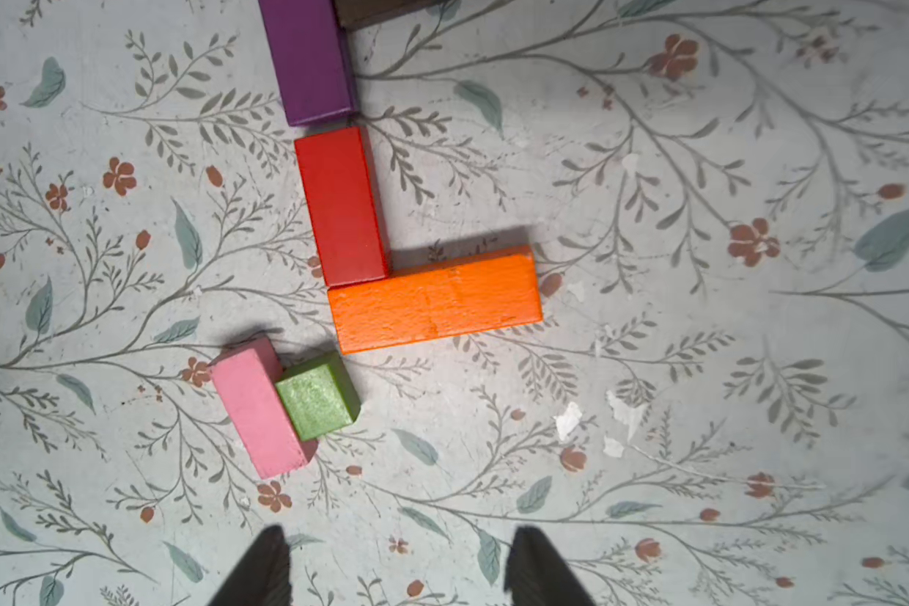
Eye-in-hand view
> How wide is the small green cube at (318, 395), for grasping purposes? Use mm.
33 mm
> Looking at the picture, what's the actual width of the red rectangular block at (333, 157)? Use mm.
28 mm
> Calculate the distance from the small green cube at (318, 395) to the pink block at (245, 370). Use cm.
3.6 cm
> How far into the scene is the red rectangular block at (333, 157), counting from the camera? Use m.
0.203 m
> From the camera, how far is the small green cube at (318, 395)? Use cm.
22.8 cm
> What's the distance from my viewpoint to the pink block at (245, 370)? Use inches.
9.1 in
